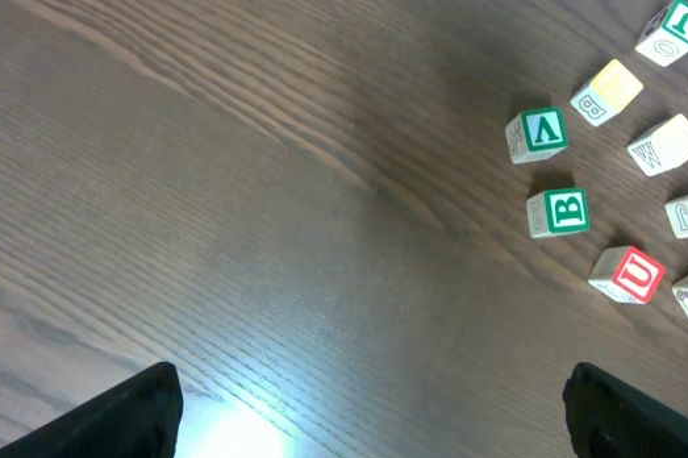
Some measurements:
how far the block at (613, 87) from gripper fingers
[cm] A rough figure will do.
About 31 cm straight-line.
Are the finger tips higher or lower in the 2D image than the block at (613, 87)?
In the 2D image, the finger tips appear lower than the block at (613, 87).
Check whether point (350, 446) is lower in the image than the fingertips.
Yes.
